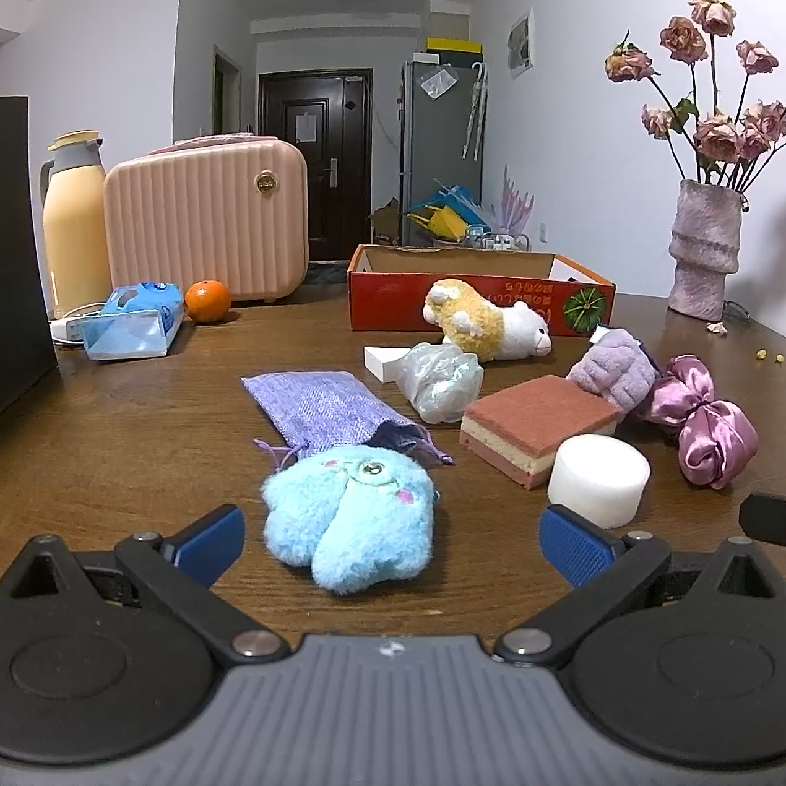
Operator: Is the purple woven drawstring pouch near (319, 413) on the right-hand or left-hand side of the white foam cylinder near (600, 477) in this picture?
Robot: left
Operator: Looking from the reddish layered sponge block near (518, 426) in the image, is the red cardboard box near (390, 281) up or down?
Robot: up
Operator: Thinking about the fluffy blue plush toy near (353, 510), would the yellow-and-white plush lamb near (490, 332) need to go farther away from the camera or closer to the camera to end up in the same spot?
Robot: closer
Operator: Judging by the photo, is the fluffy blue plush toy near (353, 510) more to the left or more to the right than the reddish layered sponge block near (518, 426)?
Robot: left
Operator: When the red cardboard box near (390, 281) is the comparison point, does the purple woven drawstring pouch near (319, 413) sit closer to the camera or farther from it?
Robot: closer
Operator: Would a robot that picked up the yellow-and-white plush lamb near (490, 332) and carried it to the white foam cylinder near (600, 477) need to move it farther from the camera or closer to the camera?
Robot: closer
Operator: Based on the image, is the fluffy blue plush toy near (353, 510) less than 0.047 m across? Answer yes or no.
Robot: No
Operator: The yellow-and-white plush lamb near (490, 332) is where the purple woven drawstring pouch near (319, 413) has to end up. Which way does it move, left or right?
Robot: right
